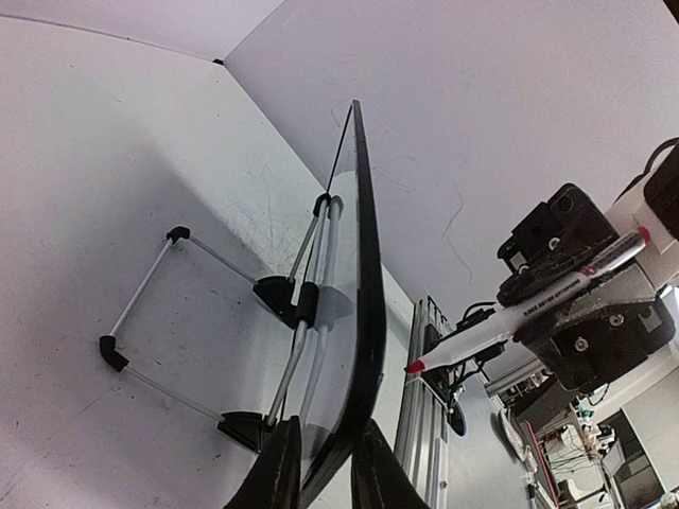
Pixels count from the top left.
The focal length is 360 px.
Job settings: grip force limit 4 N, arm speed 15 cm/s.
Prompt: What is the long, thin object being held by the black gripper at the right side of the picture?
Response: It is a marker pen with a white body.

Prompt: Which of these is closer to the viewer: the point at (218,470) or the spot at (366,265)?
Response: spot at (366,265)

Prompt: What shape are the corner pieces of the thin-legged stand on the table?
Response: They are bent like elbows.

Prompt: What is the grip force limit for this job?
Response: 4 N

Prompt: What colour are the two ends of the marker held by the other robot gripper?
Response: Red

